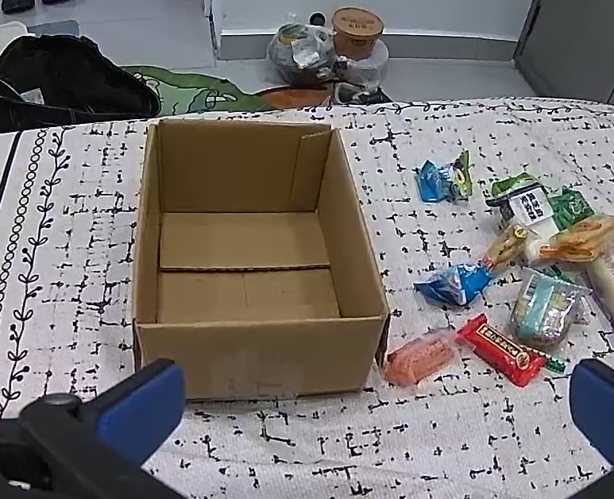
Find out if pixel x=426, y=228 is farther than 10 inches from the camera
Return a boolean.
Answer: True
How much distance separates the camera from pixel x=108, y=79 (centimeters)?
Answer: 119.8
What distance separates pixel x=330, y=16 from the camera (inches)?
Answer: 61.3
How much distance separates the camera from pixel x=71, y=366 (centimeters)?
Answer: 41.4
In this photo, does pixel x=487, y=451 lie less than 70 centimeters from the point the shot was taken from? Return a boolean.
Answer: True
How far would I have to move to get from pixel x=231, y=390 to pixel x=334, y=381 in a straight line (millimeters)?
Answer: 69
